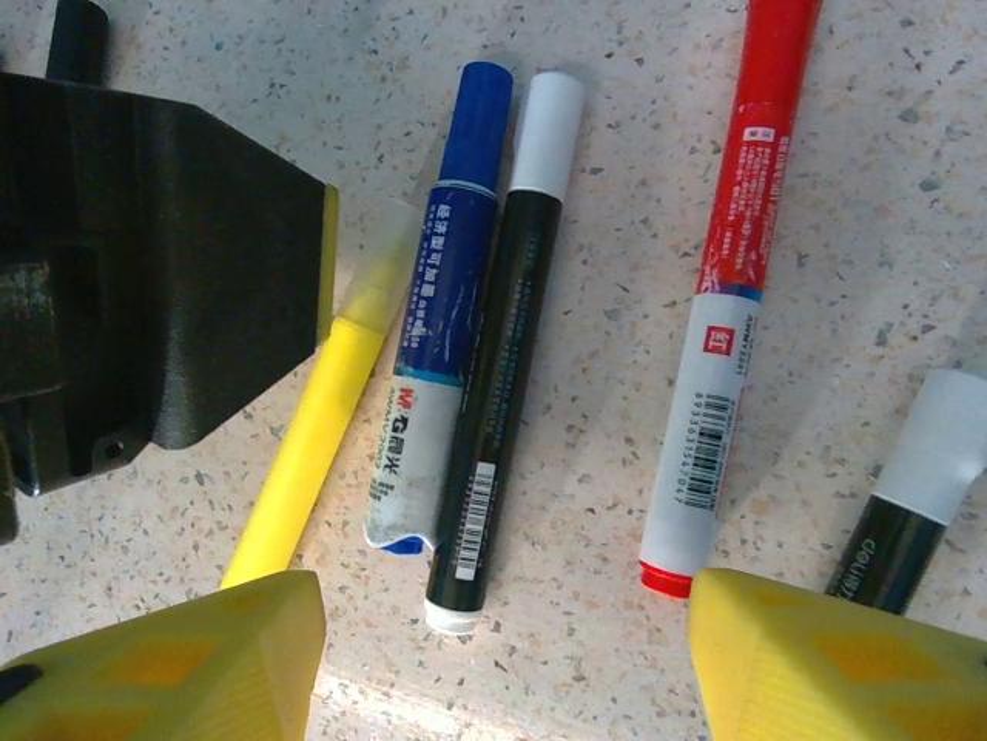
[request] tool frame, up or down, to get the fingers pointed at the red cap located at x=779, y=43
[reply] To aim directly at the red cap located at x=779, y=43, the end effector must shift, in its own frame, up.
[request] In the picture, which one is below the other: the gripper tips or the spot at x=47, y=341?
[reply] The gripper tips appear below the spot at x=47, y=341 in the picture.
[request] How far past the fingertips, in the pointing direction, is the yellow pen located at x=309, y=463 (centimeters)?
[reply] Roughly 7.2 centimeters.
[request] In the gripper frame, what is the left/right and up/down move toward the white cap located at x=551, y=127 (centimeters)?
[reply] Aligning the claw with the white cap located at x=551, y=127 in the tool frame takes 1.2 centimeters to the right and 6.1 centimeters up.
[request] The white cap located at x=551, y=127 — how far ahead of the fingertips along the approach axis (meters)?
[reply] Still 0.095 meters.
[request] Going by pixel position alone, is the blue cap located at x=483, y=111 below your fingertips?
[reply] No.
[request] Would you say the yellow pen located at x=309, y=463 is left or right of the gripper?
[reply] Going by the photo, left.
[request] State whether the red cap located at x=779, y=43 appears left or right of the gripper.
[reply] Right, no doubt.
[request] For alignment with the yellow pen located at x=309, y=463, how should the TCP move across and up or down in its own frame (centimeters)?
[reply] Go 5.4 centimeters to the left and 2.4 centimeters down.
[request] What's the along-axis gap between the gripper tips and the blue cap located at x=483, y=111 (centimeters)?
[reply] 10.2 centimeters from the fingertips.
